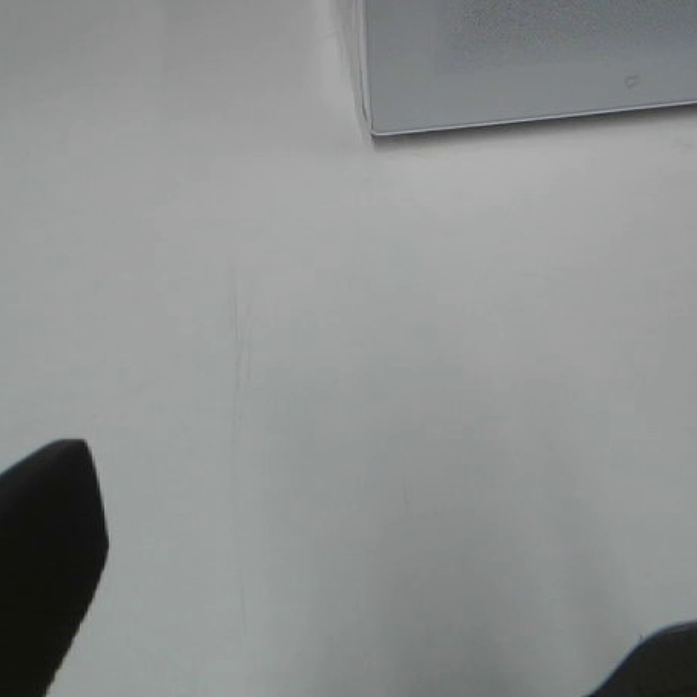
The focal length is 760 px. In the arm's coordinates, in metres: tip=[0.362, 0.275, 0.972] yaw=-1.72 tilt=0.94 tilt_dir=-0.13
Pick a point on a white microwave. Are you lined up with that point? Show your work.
White microwave: pixel (613, 39)
Going straight down, the gripper lands at: (407, 684)
Gap right in the picture ≈ 0.130 m
Gap up in the picture ≈ 0.362 m
Picture right, in the arm's axes = (cos(yaw), sin(yaw)) = (cos(-1.72), sin(-1.72)) = (-0.149, -0.989)
Picture up, in the arm's axes = (-sin(yaw), cos(yaw)) = (0.989, -0.149)
Move = gap right * picture right + gap up * picture up = 0.130 * (-0.149, -0.989) + 0.362 * (0.989, -0.149) = (0.339, -0.183) m
New position = tip + move = (0.362, 0.275) + (0.339, -0.183) = (0.701, 0.092) m
Distance to move = sqrt(0.339^2 + (-0.183)^2) = 0.385 m
Lined up (within 0.02 m)? 0.385 >= 0.02, so no
